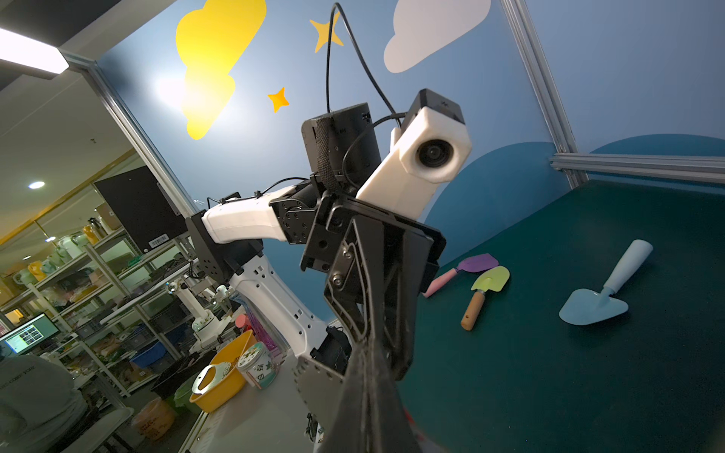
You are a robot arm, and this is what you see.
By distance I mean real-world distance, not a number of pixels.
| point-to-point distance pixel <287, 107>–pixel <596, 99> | 77.4 centimetres |
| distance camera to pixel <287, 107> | 70.3 centimetres |
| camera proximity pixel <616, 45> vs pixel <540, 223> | pixel <616, 45> |
